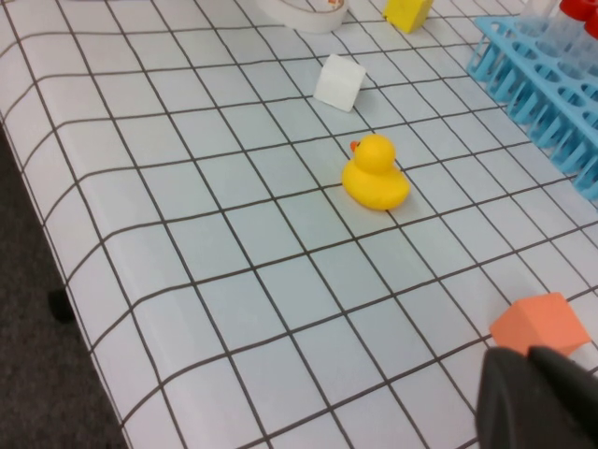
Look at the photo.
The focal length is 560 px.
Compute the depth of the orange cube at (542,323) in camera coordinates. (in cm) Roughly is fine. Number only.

33

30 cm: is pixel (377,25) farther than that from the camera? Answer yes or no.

Yes

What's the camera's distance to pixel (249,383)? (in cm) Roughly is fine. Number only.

30

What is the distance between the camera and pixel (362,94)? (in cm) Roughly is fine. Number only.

50

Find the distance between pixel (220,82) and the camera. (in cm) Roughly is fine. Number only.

46

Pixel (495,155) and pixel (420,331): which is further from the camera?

pixel (495,155)

